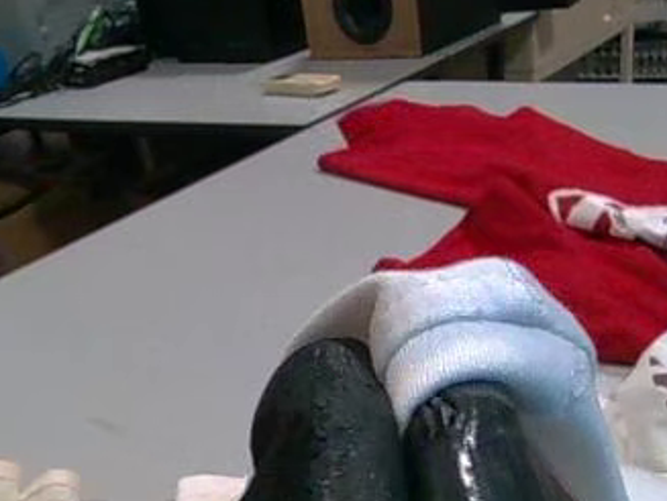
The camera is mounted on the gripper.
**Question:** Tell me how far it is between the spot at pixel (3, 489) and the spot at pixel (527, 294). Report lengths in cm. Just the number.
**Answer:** 36.7

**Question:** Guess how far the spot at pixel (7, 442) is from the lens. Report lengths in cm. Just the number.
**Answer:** 45.2

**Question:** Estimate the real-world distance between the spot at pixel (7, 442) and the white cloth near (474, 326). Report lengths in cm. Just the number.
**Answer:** 43.1

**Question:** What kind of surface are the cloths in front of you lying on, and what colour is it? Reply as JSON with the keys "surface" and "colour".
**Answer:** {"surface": "table", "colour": "grey"}

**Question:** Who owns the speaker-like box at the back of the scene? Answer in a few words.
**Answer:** Can't tell from the photo.

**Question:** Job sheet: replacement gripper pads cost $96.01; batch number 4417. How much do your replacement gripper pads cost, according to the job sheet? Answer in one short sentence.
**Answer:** The replacement gripper pads cost $96.01.

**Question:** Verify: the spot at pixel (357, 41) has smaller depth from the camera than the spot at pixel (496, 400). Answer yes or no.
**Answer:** no

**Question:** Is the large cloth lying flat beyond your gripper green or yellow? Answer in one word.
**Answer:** Red

